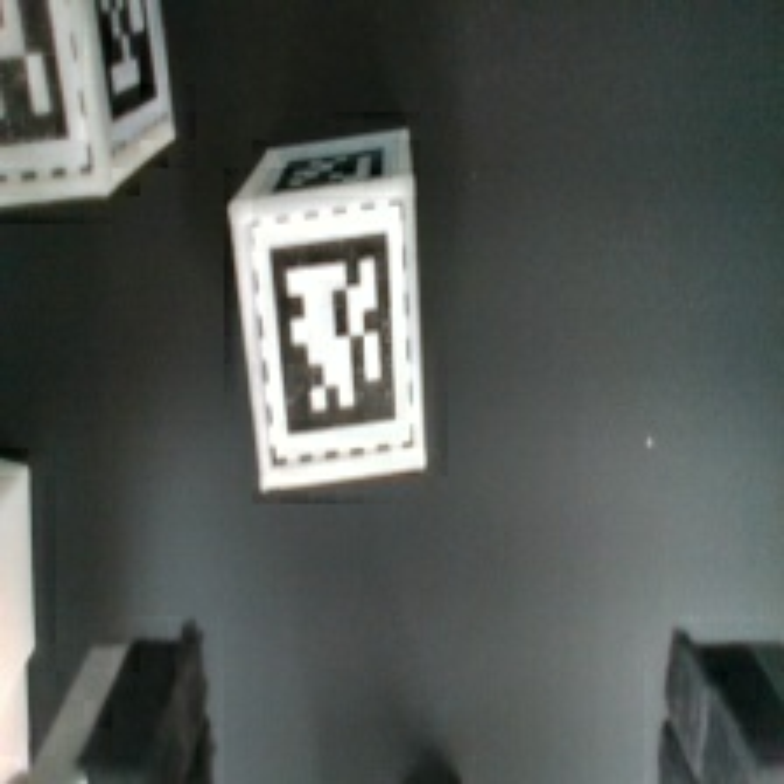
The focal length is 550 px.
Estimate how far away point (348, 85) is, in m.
0.117
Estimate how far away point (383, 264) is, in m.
0.095
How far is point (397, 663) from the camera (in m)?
0.149
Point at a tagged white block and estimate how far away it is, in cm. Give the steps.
Position in the image: (323, 232)
Endpoints: (244, 319), (419, 302)
Span in pixels = √((419 − 244)² + (319 − 302)²) = 176 px
True span ≈ 3.0 cm
Depth = focal length × true span / span in pixels = 550 × 3.0 / 176 = 9.4 cm
